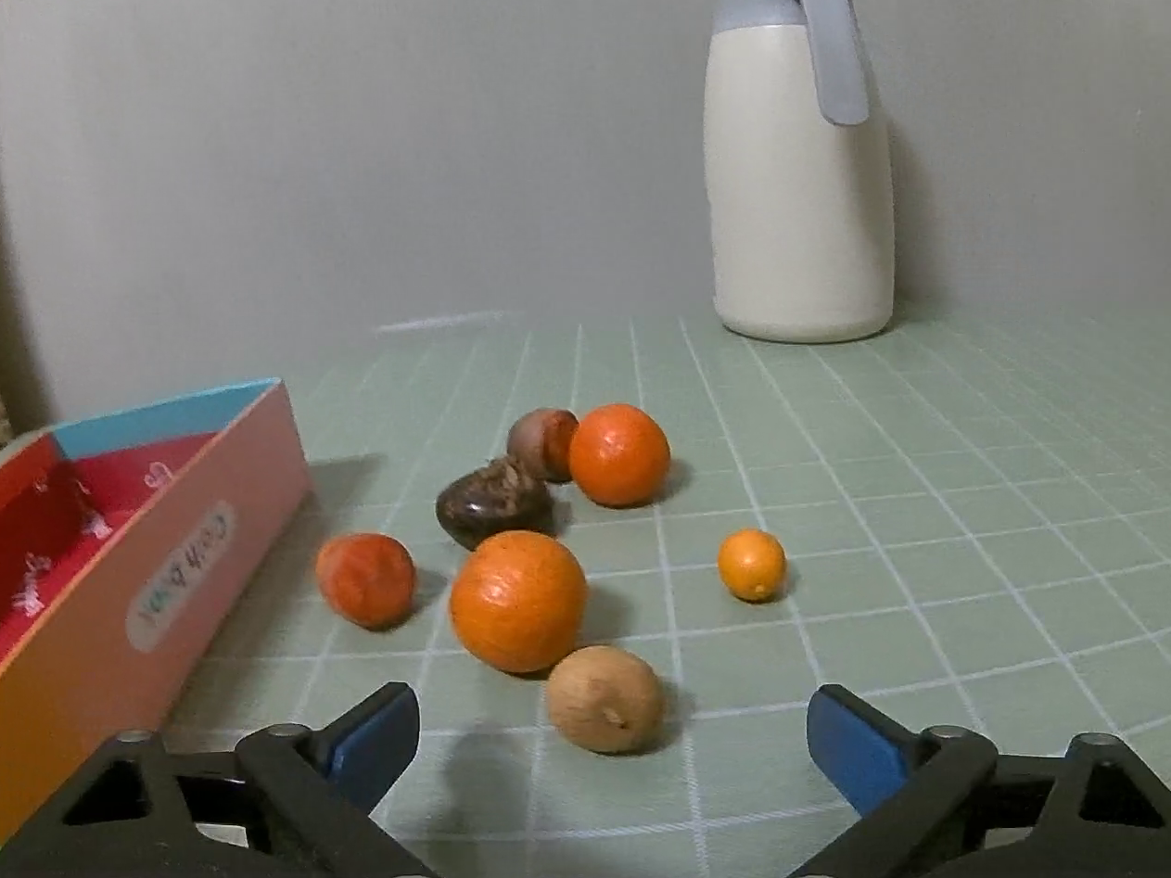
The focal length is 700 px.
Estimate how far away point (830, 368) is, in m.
0.385
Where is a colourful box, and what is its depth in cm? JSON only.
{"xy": [86, 499], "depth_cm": 30.8}
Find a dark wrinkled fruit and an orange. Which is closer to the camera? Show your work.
Dark wrinkled fruit: at (493, 499), depth ≈ 24.0 cm
Orange: at (519, 595), depth ≈ 17.5 cm
Compare the depths: 17.5 < 24.0
Closer: orange
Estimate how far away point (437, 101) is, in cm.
45.9
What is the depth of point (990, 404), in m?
0.321
